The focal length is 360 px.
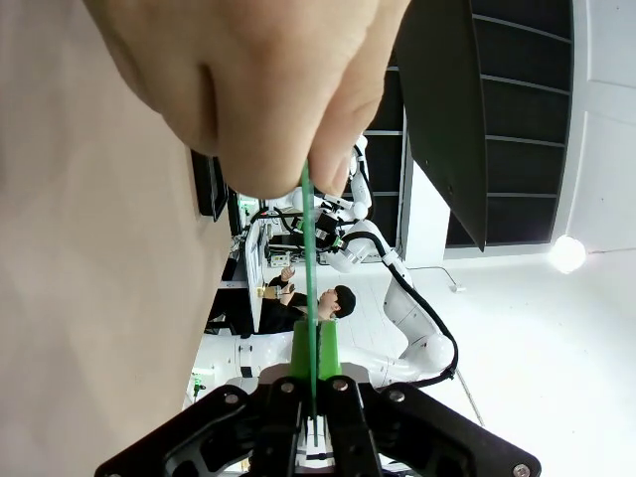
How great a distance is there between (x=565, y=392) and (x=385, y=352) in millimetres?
2118

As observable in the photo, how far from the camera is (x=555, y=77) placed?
4.26 m

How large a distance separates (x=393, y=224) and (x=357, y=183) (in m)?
3.49

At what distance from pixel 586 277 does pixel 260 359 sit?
19.576ft

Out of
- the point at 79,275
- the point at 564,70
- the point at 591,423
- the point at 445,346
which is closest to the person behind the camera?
the point at 79,275

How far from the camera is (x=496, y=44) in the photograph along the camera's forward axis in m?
4.08

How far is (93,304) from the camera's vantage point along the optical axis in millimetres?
265

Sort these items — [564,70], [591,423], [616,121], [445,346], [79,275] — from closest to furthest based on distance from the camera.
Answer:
1. [79,275]
2. [445,346]
3. [591,423]
4. [616,121]
5. [564,70]

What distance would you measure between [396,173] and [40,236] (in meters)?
5.07

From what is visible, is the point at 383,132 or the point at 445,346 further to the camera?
the point at 383,132

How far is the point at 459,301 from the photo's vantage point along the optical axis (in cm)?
448.0

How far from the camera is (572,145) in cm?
461.9

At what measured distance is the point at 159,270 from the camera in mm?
431

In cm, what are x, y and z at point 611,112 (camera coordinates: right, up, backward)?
(418.1, 186.6, -361.8)

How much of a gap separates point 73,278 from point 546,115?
6077mm

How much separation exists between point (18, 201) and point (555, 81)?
6.19 m

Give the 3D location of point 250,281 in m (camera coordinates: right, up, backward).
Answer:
(-0.382, -0.216, -2.034)

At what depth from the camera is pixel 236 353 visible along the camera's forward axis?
2.814 feet

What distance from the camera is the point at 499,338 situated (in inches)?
149.15

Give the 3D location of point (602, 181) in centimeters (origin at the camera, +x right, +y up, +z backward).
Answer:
(422.0, 92.8, -407.2)

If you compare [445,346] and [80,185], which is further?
[445,346]

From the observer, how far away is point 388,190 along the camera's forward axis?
510.8cm
